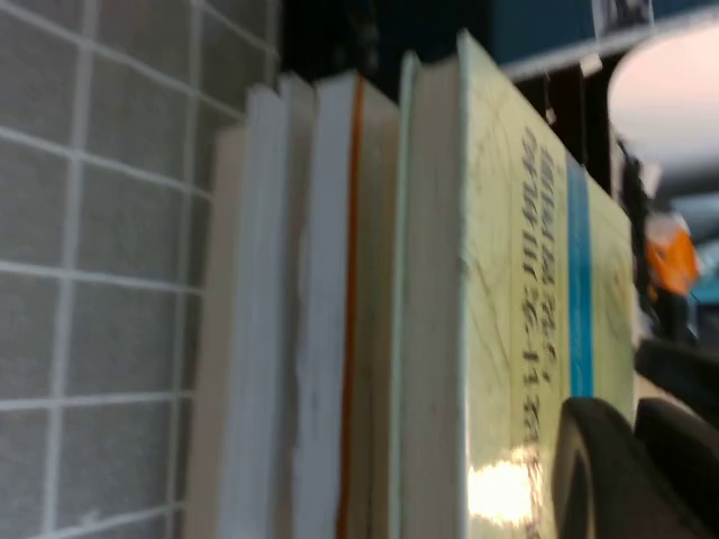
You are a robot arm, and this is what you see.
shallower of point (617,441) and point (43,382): point (617,441)
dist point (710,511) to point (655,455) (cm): 1.3
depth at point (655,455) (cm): 10.0
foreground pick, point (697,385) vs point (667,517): point (667,517)
